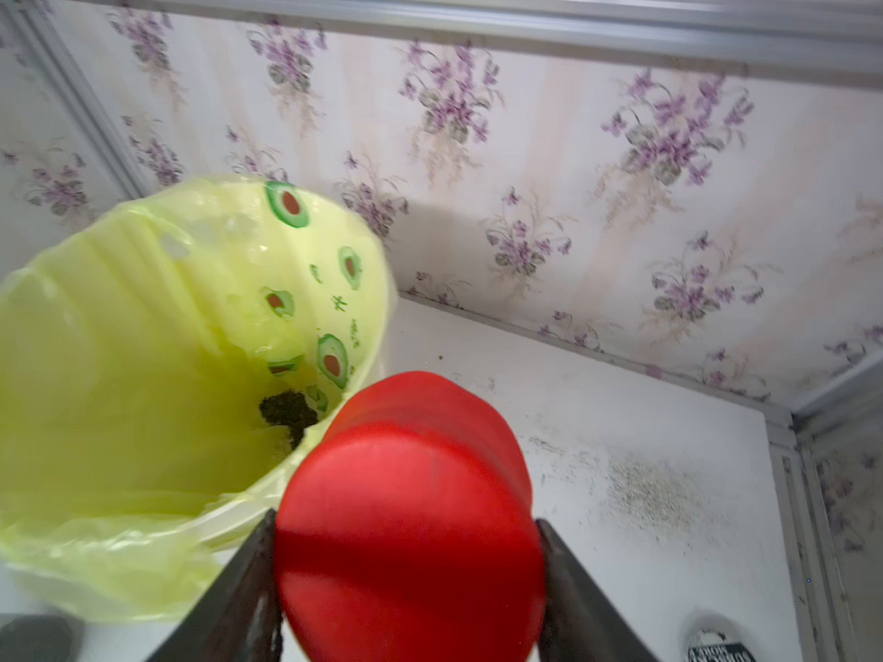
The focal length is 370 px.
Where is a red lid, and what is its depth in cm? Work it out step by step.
Location: (410, 561)
Opposite edges: (277, 517), (531, 517)
Apparent size = 531 − 277 = 254 px
Actual size ≈ 5.5 cm
Distance = focal length × actual size / apparent size = 370 × 5.5 / 254 = 8.0 cm
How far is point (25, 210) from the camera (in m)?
0.626
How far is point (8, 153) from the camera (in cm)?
58.6
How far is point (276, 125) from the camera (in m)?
0.550
